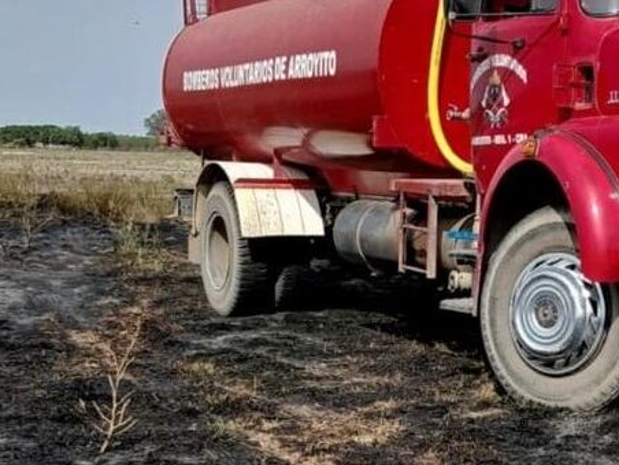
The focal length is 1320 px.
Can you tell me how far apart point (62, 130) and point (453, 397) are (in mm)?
74464

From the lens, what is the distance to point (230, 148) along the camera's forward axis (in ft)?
39.1

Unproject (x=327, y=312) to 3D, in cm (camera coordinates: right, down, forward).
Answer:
(16, 66, 1106)

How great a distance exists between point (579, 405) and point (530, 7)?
88.7 inches

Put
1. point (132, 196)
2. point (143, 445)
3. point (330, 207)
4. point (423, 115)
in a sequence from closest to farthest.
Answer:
point (143, 445)
point (423, 115)
point (330, 207)
point (132, 196)

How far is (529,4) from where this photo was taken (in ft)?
23.6

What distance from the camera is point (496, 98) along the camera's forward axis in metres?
7.49

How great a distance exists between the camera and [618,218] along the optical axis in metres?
6.04

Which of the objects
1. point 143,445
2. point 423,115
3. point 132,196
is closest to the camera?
point 143,445

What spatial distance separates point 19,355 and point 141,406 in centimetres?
183

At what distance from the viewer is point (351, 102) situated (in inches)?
350

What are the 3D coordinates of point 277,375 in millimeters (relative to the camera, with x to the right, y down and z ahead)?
(-187, 852, 7997)

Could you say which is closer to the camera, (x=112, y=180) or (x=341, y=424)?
(x=341, y=424)

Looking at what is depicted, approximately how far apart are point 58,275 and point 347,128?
4.74 metres

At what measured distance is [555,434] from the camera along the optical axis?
611 cm

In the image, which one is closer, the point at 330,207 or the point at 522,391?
the point at 522,391

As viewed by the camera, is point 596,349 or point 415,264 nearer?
point 596,349

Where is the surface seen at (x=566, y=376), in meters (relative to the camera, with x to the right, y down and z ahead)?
(1.28, 0.72, 6.49)

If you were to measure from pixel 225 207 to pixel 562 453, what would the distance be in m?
5.69

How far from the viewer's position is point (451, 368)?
810 centimetres

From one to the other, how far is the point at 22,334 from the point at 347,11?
3148mm

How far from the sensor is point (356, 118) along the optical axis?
889cm

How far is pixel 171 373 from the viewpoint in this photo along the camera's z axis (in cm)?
800
